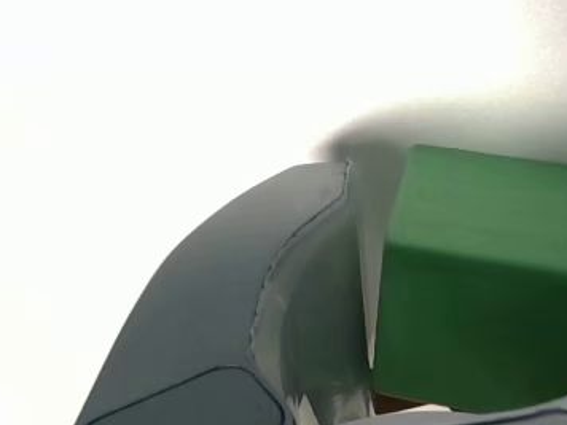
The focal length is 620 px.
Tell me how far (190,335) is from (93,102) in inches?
3.76

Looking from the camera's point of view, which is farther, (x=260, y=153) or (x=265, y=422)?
(x=260, y=153)

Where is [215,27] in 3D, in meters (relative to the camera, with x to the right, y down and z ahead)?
(-0.014, -0.040, 0.138)

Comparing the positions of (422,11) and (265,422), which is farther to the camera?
(422,11)

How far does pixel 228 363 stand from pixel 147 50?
9.3 cm

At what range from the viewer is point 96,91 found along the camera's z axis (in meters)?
0.157

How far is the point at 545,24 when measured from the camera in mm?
116

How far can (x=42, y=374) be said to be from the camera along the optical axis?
234 mm

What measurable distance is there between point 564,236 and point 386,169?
49 mm

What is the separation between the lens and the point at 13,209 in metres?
0.190

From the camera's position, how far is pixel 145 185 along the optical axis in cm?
16.9

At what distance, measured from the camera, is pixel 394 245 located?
0.106m

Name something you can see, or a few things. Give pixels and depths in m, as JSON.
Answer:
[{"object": "green cube", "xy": [492, 277], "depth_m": 0.101}]

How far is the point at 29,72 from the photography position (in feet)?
0.526

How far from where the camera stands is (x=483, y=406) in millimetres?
113

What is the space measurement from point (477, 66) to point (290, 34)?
40 millimetres

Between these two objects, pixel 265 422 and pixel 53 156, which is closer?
pixel 265 422

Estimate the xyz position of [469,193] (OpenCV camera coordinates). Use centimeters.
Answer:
(3.6, -0.4, 11.7)
